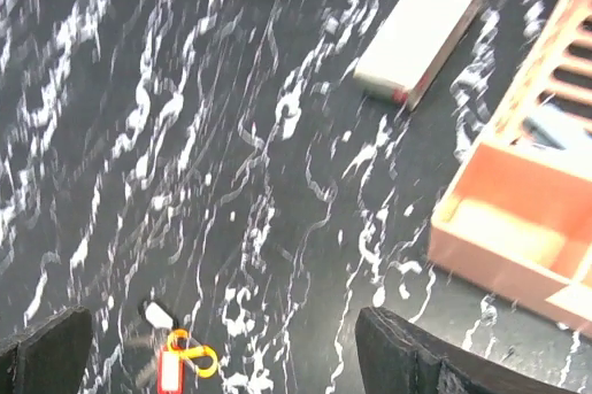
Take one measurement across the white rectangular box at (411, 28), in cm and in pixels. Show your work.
Actual size ~ 6.1 cm
Edges: (389, 14), (450, 54)
Apparent size = sqrt((450 - 389)**2 + (54 - 14)**2) = 73 px
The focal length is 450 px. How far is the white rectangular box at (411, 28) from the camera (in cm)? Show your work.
Depth = focal length * actual size / apparent size = 450 * 6.1 / 73 = 37.6 cm
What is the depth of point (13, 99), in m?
0.564
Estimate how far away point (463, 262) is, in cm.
31.0
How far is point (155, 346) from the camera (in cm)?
41.4
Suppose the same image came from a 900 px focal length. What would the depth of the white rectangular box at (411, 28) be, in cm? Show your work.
Depth = focal length * actual size / apparent size = 900 * 6.1 / 73 = 75.2 cm
